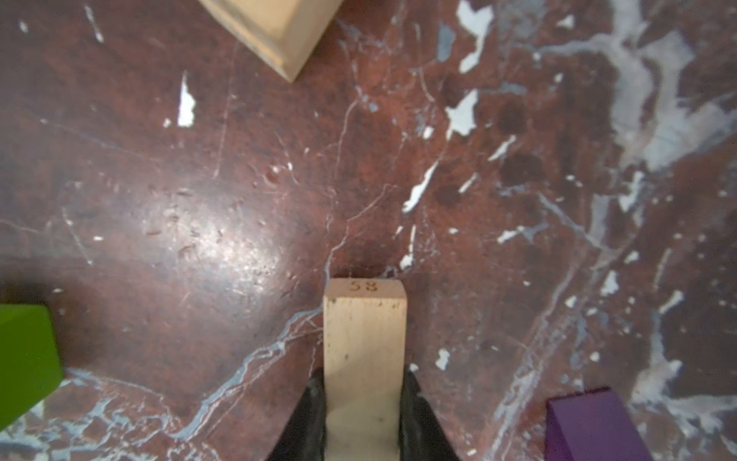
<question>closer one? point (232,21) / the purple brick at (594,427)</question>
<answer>point (232,21)</answer>
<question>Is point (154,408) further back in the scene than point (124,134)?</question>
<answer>yes</answer>
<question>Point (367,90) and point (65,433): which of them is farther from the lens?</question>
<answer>point (65,433)</answer>
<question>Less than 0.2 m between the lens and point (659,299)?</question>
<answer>yes</answer>
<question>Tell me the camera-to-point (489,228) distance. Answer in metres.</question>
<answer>0.090</answer>
